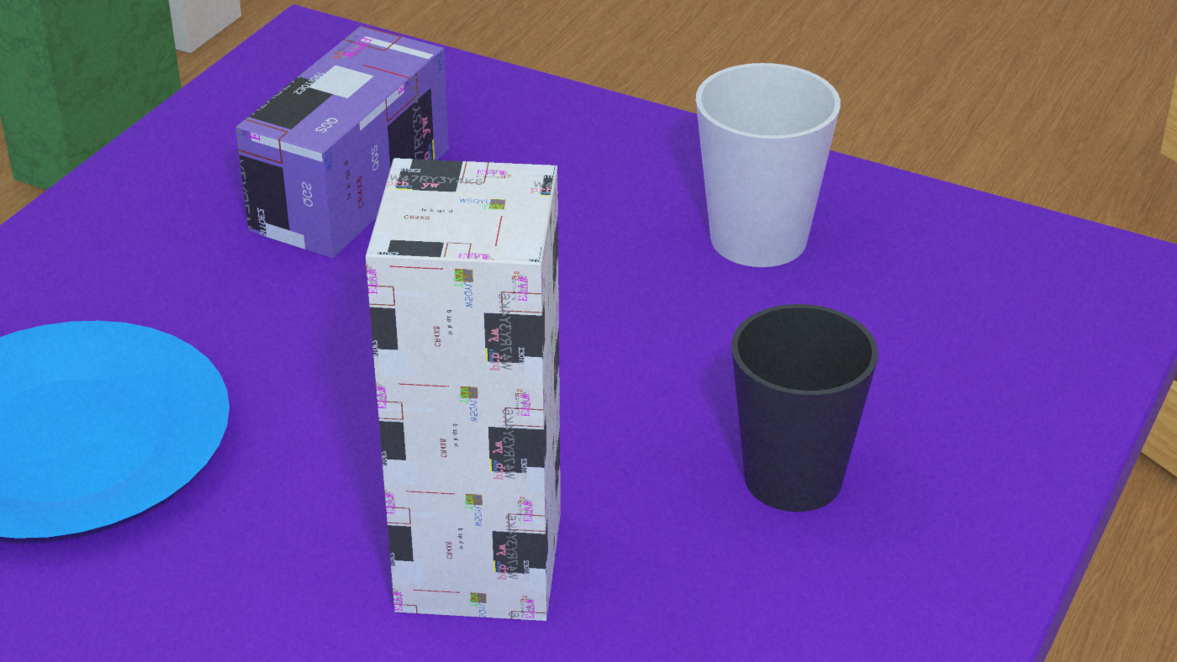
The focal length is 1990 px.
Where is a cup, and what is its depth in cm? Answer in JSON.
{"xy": [799, 423], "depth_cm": 93.9}
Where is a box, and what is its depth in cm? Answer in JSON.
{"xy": [468, 384], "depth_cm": 84.0}
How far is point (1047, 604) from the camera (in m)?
0.934
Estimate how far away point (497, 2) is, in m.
2.776
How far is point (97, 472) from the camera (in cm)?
100.0
